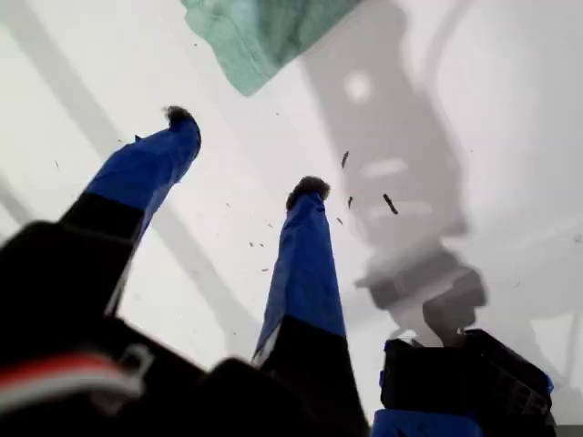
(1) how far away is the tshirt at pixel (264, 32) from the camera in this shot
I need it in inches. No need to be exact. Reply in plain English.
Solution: The distance between the lens and the tshirt at pixel (264, 32) is 9 inches.
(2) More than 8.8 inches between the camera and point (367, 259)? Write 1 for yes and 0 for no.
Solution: 1
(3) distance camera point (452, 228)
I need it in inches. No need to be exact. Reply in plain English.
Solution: Measured from the camera, point (452, 228) is 11 inches away.
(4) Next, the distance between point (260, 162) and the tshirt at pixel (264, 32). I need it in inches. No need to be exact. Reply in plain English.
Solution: Measured in 3D, the distance from point (260, 162) to the tshirt at pixel (264, 32) is 3 inches.
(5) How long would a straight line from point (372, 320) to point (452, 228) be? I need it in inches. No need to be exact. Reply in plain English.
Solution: A string stretched from point (372, 320) to point (452, 228) would measure 4 inches.
